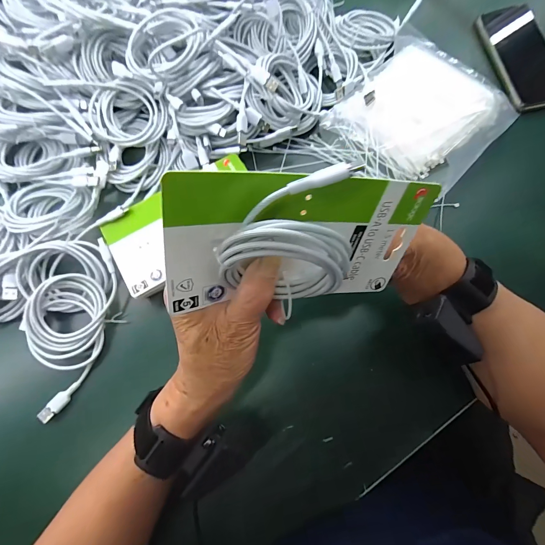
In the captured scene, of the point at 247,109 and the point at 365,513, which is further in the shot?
the point at 247,109

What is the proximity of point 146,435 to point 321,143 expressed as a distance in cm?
37.0

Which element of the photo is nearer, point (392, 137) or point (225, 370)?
point (225, 370)

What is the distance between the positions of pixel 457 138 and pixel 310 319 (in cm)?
27.2

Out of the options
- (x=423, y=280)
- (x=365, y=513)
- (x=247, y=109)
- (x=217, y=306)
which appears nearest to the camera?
(x=217, y=306)

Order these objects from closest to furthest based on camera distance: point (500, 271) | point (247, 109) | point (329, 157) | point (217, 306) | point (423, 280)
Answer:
point (217, 306) < point (423, 280) < point (247, 109) < point (329, 157) < point (500, 271)

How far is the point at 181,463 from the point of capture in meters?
0.249

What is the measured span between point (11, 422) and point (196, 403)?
0.402 meters

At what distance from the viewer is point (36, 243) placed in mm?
342

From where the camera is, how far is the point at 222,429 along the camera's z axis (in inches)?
10.70

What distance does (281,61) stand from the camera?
0.383m

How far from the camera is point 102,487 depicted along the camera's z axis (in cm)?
23.6

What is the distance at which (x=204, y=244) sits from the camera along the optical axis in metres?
0.184

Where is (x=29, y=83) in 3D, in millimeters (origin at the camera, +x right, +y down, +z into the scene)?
(-269, -209, 342)

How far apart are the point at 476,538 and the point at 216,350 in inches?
11.26

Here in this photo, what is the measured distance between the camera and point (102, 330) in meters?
0.349

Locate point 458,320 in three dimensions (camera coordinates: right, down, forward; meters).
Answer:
(0.153, 0.040, 0.255)

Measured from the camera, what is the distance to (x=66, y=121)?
356 mm

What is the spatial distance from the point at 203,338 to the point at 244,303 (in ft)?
0.129

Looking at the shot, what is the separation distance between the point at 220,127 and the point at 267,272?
228 mm

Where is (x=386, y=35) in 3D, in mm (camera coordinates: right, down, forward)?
(153, -317, 412)

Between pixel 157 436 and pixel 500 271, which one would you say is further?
pixel 500 271

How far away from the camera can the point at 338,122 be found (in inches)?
15.61
